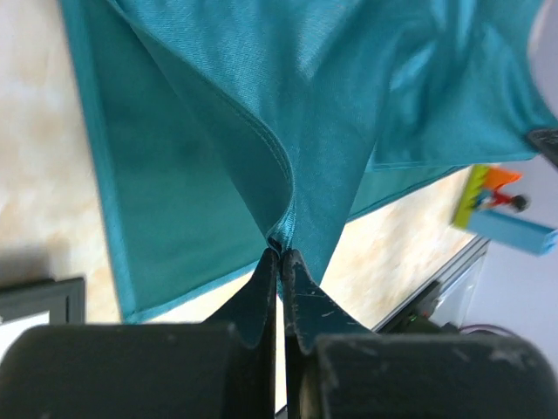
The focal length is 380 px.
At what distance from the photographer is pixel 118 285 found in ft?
0.685

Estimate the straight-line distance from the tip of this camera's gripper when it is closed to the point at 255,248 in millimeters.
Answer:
127

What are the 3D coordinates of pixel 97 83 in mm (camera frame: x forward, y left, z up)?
(163, 79, 55)

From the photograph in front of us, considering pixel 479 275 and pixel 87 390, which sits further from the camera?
pixel 479 275

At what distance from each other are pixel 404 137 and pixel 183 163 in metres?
0.212

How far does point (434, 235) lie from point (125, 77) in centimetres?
46.6

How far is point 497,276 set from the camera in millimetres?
754

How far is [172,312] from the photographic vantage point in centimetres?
24.3

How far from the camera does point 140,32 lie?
161mm

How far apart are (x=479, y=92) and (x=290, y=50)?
236mm

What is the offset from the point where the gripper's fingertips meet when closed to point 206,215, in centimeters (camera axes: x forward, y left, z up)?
(8.2, 4.6, 1.6)

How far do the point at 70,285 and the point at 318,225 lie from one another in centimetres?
12.6

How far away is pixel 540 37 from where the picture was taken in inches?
22.07

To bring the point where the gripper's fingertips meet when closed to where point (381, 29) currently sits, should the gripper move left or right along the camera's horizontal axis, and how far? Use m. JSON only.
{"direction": "right", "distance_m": 0.075}

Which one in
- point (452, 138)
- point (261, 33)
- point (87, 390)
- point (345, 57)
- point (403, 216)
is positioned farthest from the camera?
point (403, 216)

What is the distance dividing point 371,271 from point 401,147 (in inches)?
6.17

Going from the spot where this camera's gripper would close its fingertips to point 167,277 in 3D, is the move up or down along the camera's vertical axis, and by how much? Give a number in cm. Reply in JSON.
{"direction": "down", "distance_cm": 2.2}

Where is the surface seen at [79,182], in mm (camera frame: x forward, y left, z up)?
(174, 92, 13)

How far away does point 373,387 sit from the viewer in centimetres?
3.0

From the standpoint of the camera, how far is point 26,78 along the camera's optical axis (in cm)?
14.6

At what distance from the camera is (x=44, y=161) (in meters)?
0.161

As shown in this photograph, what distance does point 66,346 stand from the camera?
32mm

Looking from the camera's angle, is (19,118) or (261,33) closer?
(19,118)

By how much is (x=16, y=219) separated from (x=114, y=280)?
2.40 inches

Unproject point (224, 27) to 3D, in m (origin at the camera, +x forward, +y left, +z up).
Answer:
(0.194, 0.028, 0.094)

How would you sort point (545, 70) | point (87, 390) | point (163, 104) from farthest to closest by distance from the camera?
point (545, 70), point (163, 104), point (87, 390)
